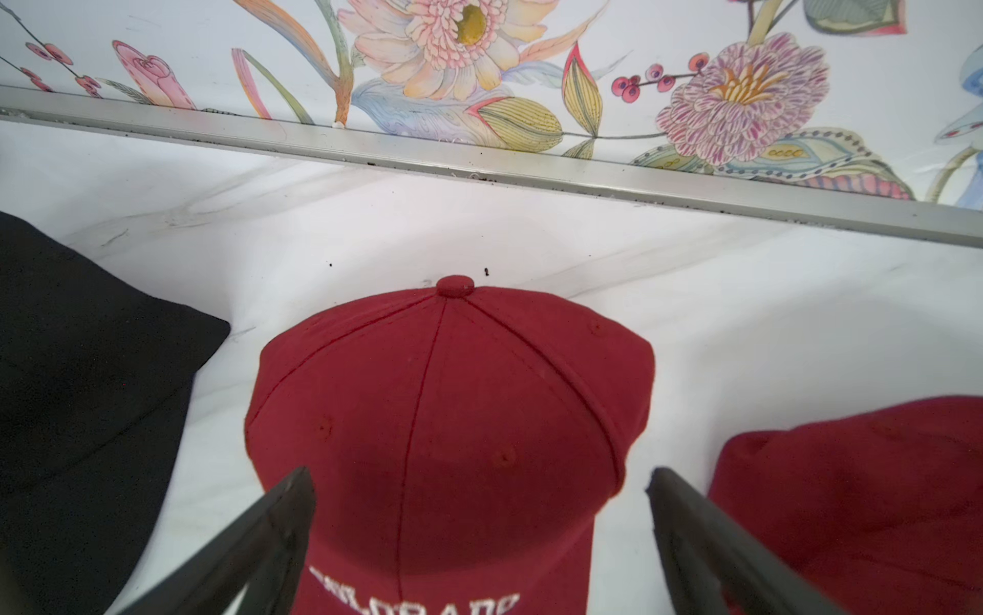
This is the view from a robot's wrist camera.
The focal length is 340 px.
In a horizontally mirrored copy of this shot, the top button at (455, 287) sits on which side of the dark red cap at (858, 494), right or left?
right
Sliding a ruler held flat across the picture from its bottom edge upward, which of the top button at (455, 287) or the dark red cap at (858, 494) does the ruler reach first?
the dark red cap
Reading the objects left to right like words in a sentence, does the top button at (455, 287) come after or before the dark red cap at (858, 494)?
before
